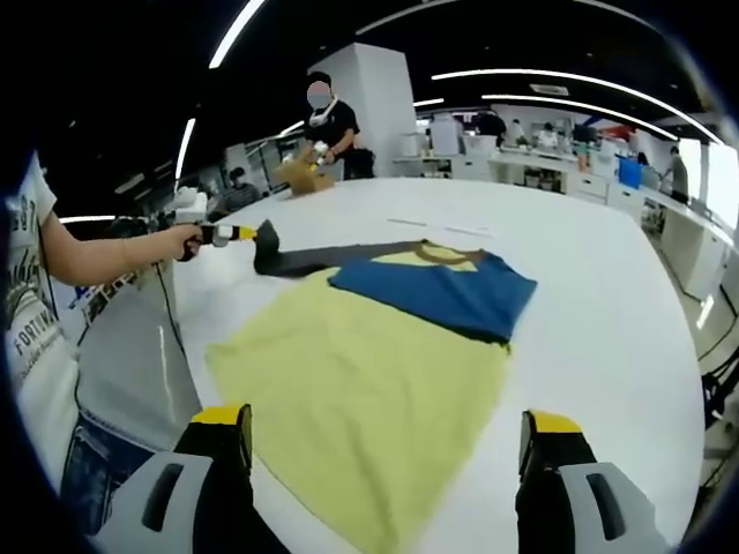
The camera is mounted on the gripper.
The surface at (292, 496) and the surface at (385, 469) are 8.5 centimetres apart.
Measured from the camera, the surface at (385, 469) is 15.8 centimetres away.
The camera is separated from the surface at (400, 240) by 50.4 centimetres.
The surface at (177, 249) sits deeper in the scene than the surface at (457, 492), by 18.3 centimetres.
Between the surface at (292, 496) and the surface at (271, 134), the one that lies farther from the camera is the surface at (271, 134).
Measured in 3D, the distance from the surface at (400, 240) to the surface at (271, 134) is 551.7 centimetres.
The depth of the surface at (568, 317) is 24.6 centimetres.
